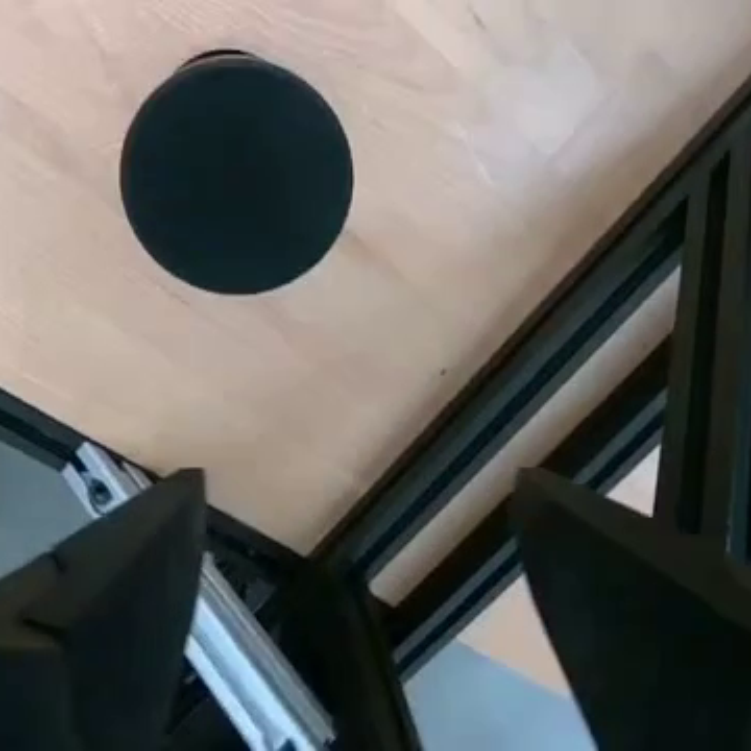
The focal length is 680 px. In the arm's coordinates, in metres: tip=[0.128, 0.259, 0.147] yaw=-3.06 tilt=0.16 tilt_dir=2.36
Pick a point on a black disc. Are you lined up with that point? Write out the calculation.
Black disc: at (236, 176)
Going straight down, the gripper lands at: (279, 236)
Error right in the picture ~ -0.017 m
Error up in the picture ~ 0.041 m
Picture right, in the arm's axes = (cos(yaw), sin(yaw)) = (cos(-3.06), sin(-3.06)) = (-0.997, -0.082)
Picture up, in the arm's axes = (-sin(yaw), cos(yaw)) = (0.082, -0.997)
Move = error right * picture right + error up * picture up = -0.017 * (-0.997, -0.082) + 0.041 * (0.082, -0.997) = (0.020, -0.039) m
New position = tip + move = (0.128, 0.259) + (0.020, -0.039) = (0.148, 0.220) m
Distance to move = sqrt(0.020**2 + (-0.039)**2) = 0.044 m
Lined up (within 0.02 m)? 0.044 >= 0.02, so no
